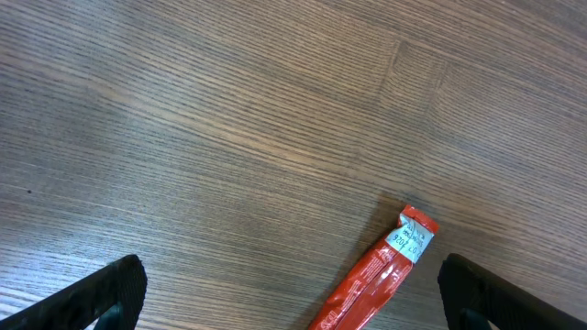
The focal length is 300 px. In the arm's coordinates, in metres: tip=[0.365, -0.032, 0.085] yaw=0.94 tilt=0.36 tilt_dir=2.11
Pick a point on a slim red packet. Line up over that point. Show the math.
Slim red packet: at (365, 290)
Spot straight below the gripper: (271, 199)
Error right in the image ≈ 0.062 m
Error up in the image ≈ -0.061 m
Image right, in the arm's axes = (cos(yaw), sin(yaw)) = (cos(0.94), sin(0.94)) = (0.590, 0.808)
Image up, in the arm's axes = (-sin(yaw), cos(yaw)) = (-0.808, 0.590)
Move = error right · image right + error up · image up = 0.062 · (0.590, 0.808) + (-0.061) · (-0.808, 0.590) = (0.086, 0.014) m
Goal = tip + move = (0.365, -0.032) + (0.086, 0.014) = (0.451, -0.018) m
Distance to move = √(0.086² + 0.014²) = 0.087 m
Lined up already (within 0.02 m)? 0.087 ≥ 0.02, so no
